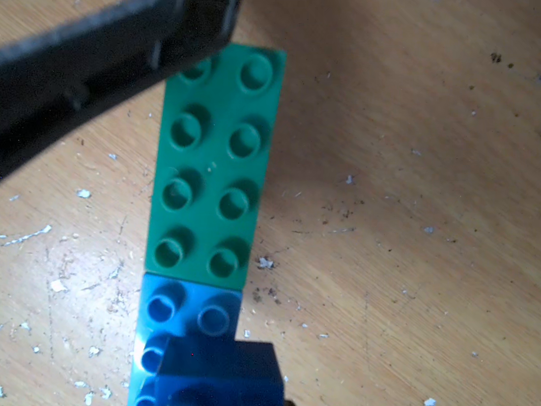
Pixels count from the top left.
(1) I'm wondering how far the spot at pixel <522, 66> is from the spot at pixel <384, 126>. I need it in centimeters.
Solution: ~6 centimeters
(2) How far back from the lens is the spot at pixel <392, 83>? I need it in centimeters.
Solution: ~17 centimeters
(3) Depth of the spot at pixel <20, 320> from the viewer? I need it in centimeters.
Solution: ~16 centimeters
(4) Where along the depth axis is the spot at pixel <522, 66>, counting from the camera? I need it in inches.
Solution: ~7 inches
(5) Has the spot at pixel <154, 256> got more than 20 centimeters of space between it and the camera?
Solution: No
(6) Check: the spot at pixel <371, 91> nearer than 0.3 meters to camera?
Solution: Yes
